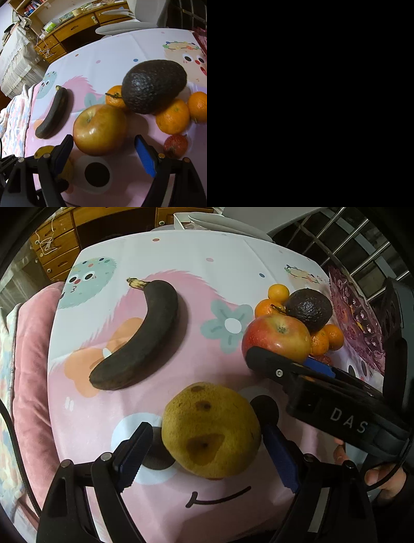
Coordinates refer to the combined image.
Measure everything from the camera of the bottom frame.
1. Depth-wise, which is further back, the blackened banana at (140,336) or the yellow-brown bruised fruit at (211,430)? Return JSON.
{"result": "blackened banana"}
2. What's the camera's distance to the counter at (207,258)? I need it in cm. Return JSON.
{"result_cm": 19.4}
3. So how far away from us is the surface at (133,467) in this picture? I need it in cm. Return JSON.
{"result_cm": 7.8}
